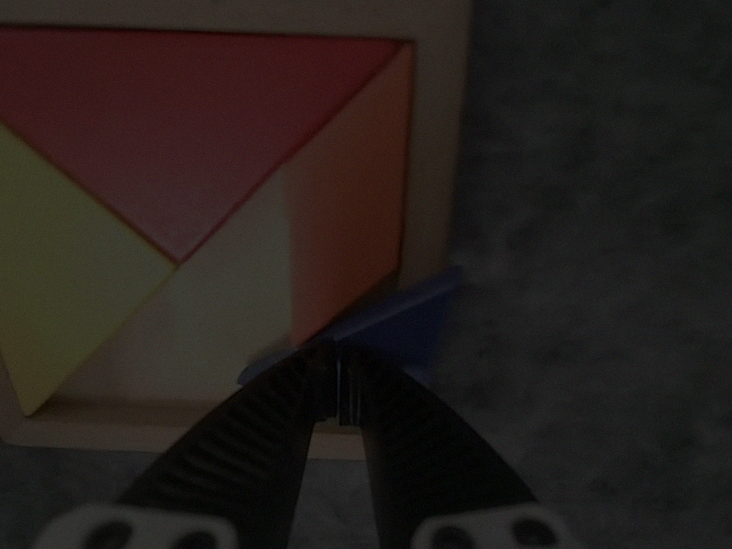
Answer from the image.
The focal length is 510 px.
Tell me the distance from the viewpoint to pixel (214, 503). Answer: That's 0.079 m.
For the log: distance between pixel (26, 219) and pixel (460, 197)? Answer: It's about 0.097 m.
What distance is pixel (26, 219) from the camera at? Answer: Maybe 0.115 m.
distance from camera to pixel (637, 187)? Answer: It's 0.118 m away.
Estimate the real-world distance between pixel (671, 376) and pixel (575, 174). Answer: About 0.069 m, straight-line.
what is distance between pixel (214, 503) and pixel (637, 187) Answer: Estimated: 0.108 m.
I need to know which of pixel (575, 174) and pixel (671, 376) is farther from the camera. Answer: That would be pixel (671, 376).
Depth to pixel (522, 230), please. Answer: I'd say 0.123 m.
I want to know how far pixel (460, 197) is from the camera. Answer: About 0.120 m.
